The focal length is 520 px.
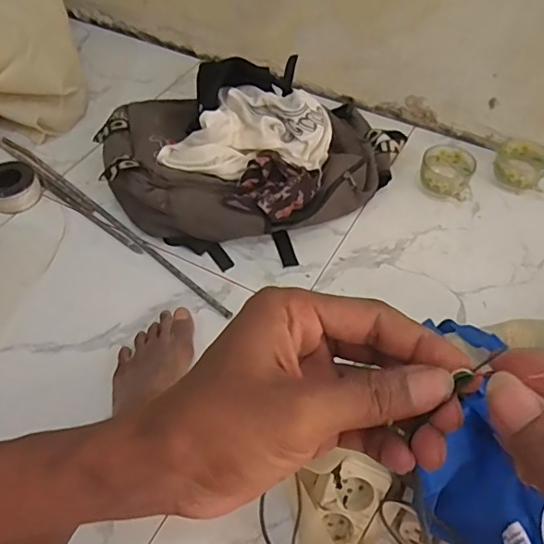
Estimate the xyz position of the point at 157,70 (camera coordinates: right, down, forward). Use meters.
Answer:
(-0.252, -0.444, 1.148)

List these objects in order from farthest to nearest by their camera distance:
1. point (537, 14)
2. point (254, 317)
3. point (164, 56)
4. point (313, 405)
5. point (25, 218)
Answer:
point (164, 56)
point (25, 218)
point (537, 14)
point (254, 317)
point (313, 405)

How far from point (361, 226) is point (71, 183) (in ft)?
1.643

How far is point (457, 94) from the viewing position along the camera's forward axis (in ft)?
3.019

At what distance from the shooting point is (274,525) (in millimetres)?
580

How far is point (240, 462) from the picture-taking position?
188 mm

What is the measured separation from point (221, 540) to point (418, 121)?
80.0cm

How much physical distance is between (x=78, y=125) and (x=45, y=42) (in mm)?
148

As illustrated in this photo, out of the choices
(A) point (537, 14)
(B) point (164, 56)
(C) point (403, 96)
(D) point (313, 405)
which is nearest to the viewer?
(D) point (313, 405)

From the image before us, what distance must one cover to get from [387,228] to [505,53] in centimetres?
33.2

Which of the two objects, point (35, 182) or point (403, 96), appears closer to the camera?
point (35, 182)

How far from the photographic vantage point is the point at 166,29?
1.142 meters

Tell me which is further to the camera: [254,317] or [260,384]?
[254,317]

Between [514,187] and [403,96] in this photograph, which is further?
[403,96]

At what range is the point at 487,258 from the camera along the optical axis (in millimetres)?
804

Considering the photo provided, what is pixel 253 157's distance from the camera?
0.827m

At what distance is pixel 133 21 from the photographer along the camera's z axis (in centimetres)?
117.2

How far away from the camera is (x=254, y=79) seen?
1.007m

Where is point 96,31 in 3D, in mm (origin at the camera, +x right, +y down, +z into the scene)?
(-410, -562, 1217)

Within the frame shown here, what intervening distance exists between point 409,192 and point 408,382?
0.741m

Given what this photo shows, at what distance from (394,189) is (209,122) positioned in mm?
346

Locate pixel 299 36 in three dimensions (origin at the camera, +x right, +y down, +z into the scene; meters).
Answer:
(0.051, -0.444, 0.981)

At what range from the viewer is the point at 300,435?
0.189m
